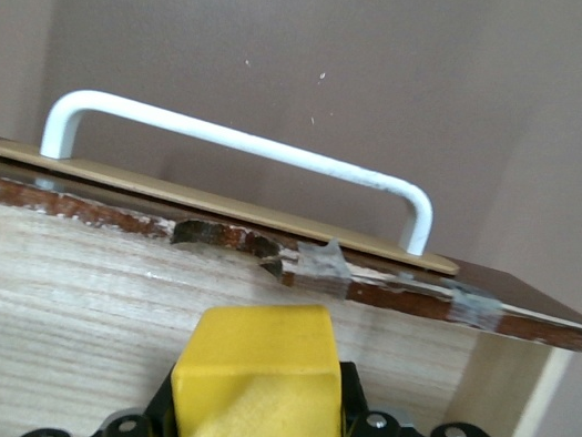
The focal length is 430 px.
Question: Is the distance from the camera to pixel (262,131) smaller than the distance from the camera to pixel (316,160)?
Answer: No.

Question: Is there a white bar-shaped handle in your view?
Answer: Yes, there is a white bar-shaped handle in view.

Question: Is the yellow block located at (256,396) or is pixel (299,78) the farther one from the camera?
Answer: That would be pixel (299,78).

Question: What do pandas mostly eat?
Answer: Pandas mostly eat bamboo.

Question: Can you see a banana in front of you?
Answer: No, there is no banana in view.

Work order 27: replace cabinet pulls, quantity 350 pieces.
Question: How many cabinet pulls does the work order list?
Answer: The work order lists 350 pieces.

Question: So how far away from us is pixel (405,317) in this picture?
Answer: Around 0.233 metres.

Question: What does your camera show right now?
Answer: It shows a white handle on a tan strip along the worn, taped edge of a wooden piece of furniture, with a yellow block-like part in the foreground and a plain wall behind.

